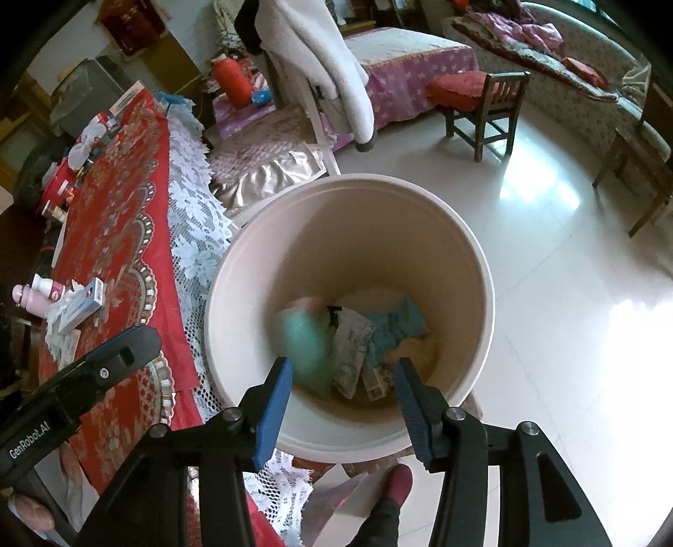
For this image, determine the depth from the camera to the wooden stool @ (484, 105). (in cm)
Around 69.7 cm

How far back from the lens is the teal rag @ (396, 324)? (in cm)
Around 39.3 cm

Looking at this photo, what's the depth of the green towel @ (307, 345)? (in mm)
Around 359 mm

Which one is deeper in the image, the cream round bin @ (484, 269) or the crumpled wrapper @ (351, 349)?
The crumpled wrapper

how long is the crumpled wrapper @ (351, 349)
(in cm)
Around 12.8 cm

